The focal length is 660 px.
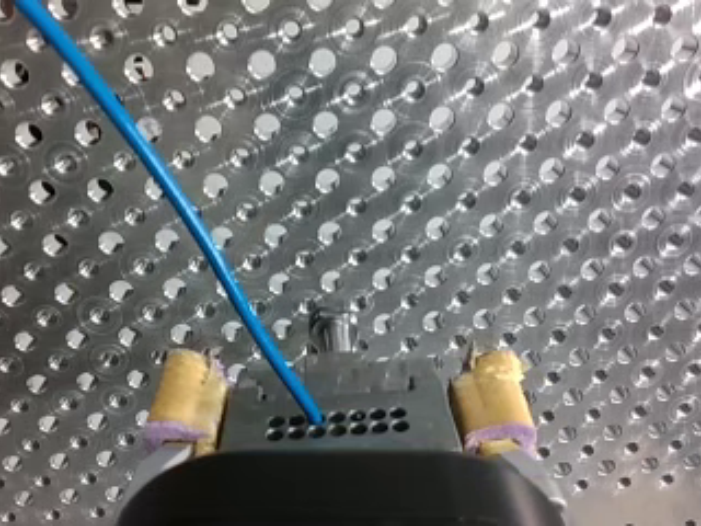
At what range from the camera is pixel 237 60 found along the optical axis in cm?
21.5

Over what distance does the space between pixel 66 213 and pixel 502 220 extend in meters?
0.16

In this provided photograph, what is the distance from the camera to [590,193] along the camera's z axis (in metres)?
0.24

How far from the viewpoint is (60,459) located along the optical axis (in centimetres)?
28.1

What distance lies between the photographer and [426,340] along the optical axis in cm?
26.5

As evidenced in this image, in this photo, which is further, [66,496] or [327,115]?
[66,496]

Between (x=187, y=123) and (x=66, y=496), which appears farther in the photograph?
(x=66, y=496)

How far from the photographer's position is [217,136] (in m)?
0.23

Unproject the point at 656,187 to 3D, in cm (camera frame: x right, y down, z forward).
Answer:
(11.1, -2.7, 24.4)

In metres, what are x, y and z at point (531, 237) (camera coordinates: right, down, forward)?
(0.068, -0.009, 0.249)

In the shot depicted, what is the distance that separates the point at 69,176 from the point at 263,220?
6.8 cm

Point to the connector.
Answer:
(349,424)

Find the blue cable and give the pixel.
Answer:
(198, 233)

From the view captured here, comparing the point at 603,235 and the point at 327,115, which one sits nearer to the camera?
the point at 327,115

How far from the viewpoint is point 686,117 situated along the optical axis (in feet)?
0.77

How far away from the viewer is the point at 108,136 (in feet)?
0.73

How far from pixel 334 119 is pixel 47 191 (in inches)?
4.12

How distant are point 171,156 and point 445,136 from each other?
0.311ft

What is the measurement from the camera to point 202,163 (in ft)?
0.75
